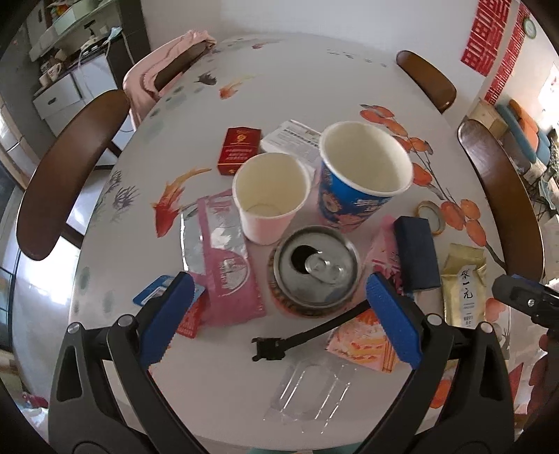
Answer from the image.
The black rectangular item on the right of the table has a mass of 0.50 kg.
How much depth separates the can located at (316, 271) from the table located at (314, 70) in centimeters?
37.6 cm behind.

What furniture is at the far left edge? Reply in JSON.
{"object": "chair"}

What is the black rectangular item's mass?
0.50 kg

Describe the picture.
A black gripper reaches over a pale, leaf-patterned table scattered with round containers, small packets and other items, with brown chairs around it.

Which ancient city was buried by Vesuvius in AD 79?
Pompeii

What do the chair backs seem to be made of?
They seem to be made of brown wood.

How far is it from pixel (274, 318) over to pixel (395, 66) in centimeters?
They're about 99.2 cm apart.

